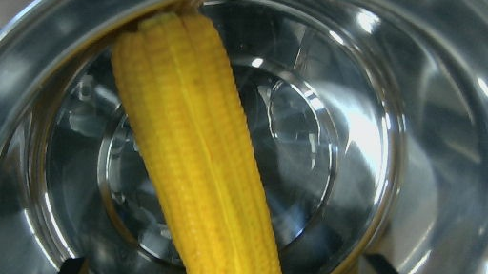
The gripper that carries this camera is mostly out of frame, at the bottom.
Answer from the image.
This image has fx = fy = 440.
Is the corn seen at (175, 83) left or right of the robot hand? left
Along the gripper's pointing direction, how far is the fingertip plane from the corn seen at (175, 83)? 3 centimetres
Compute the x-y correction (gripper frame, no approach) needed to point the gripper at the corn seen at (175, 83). 2 centimetres to the left, then 7 centimetres up
